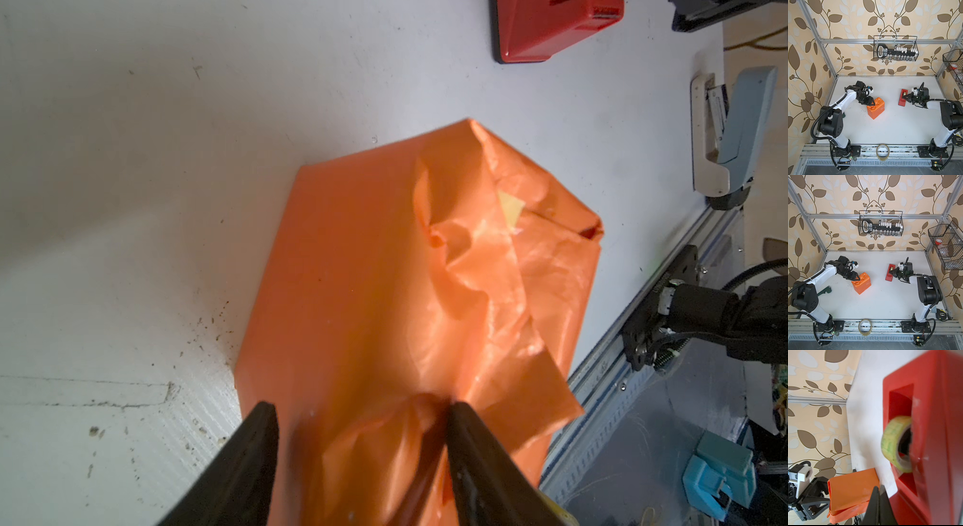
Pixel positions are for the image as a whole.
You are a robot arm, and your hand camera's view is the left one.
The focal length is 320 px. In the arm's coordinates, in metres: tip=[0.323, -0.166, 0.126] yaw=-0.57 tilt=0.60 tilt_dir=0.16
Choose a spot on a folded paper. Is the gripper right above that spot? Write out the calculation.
Folded paper: at (376, 276)
Going straight down, the gripper lands at: (359, 423)
Error right in the image ~ 0.002 m
Error up in the image ~ 0.042 m
Image right, in the arm's axes = (cos(yaw), sin(yaw)) = (cos(-0.57), sin(-0.57)) = (0.842, -0.540)
Image up, in the arm's axes = (-sin(yaw), cos(yaw)) = (0.540, 0.842)
Move = error right * image right + error up * image up = 0.002 * (0.842, -0.540) + 0.042 * (0.540, 0.842) = (0.024, 0.034) m
New position = tip + move = (0.323, -0.166) + (0.024, 0.034) = (0.347, -0.132) m
Distance to move = sqrt(0.024**2 + 0.034**2) = 0.042 m
Lined up (within 0.02 m)? 0.042 >= 0.02, so no
